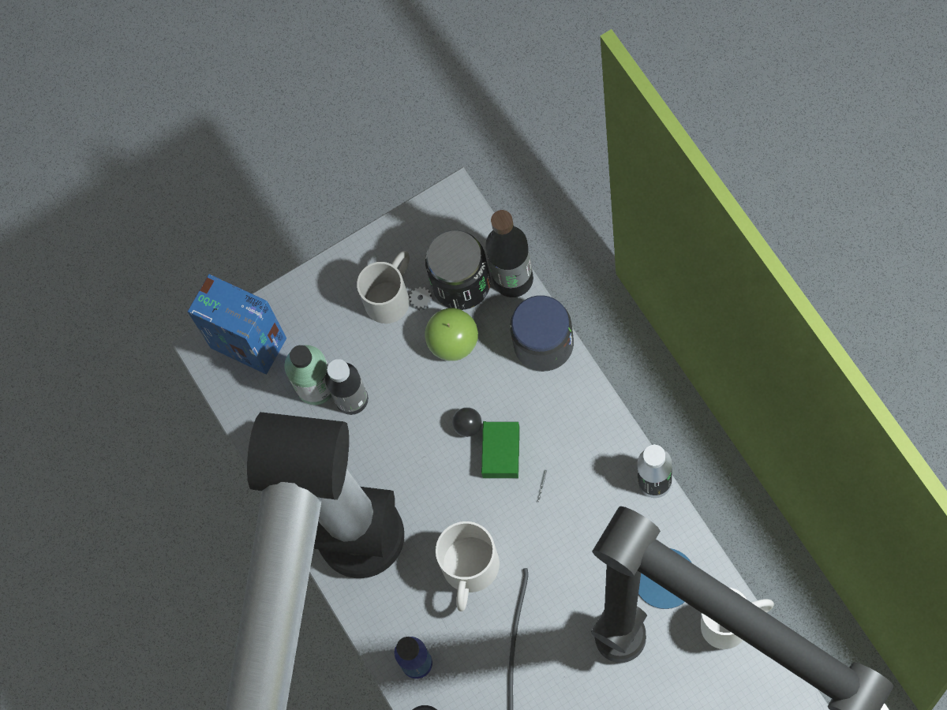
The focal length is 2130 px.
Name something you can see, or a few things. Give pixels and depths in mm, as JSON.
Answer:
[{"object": "jar", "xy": [541, 333], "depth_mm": 3030}]

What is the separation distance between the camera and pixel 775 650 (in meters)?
2.426

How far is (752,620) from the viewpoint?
7.917 ft

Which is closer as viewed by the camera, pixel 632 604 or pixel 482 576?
pixel 632 604

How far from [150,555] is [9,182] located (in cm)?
83.1

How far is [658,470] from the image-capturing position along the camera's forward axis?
9.625ft

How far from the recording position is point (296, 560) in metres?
2.531

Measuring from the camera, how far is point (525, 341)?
3.028m

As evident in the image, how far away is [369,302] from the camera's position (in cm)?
308.6

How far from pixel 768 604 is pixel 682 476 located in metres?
1.043

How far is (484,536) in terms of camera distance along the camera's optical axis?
9.838 feet

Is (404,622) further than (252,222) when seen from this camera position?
No

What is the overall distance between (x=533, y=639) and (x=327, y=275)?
633mm

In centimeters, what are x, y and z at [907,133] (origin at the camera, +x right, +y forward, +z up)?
(83.6, 411.1, 42.7)

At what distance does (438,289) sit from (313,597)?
1019 millimetres

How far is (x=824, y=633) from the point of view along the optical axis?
3.819 m

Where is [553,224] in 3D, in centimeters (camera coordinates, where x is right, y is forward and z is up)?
(15.5, 411.5, 25.2)

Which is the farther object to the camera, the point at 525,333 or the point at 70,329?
the point at 70,329
